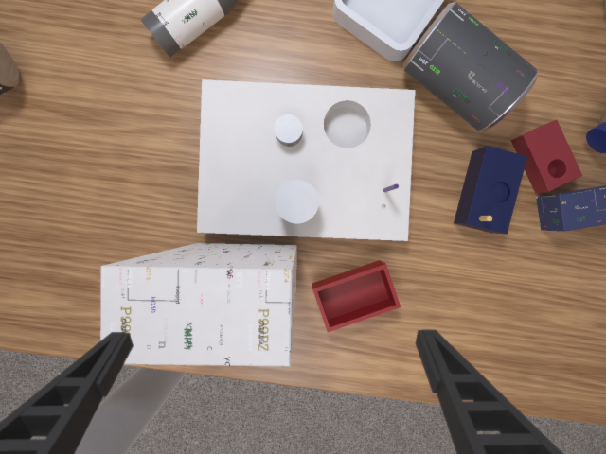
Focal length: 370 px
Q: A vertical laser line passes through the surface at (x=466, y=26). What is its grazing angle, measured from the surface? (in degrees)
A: 76
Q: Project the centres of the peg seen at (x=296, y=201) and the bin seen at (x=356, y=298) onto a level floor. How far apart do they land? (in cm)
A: 11.6
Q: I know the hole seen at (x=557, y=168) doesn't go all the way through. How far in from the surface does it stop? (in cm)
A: 1.6
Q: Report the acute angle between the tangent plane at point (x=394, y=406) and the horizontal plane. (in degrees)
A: 0
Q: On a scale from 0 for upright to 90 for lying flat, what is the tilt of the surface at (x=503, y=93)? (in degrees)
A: 65
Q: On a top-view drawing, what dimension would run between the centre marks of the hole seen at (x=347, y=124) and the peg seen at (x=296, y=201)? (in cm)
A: 9.6
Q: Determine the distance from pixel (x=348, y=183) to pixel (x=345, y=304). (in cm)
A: 13.5
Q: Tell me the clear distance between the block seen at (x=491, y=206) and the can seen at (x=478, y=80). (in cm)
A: 1.6
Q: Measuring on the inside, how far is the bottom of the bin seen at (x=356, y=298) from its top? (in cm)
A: 3.0
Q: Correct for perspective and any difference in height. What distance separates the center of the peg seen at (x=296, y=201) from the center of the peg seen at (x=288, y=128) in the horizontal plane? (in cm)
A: 7.3
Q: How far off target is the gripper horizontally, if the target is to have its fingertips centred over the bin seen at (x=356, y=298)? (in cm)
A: 7.9
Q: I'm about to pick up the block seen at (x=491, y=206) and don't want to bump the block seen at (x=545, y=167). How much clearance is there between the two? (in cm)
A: 1.1
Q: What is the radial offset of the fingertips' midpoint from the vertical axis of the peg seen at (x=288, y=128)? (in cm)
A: 12.6
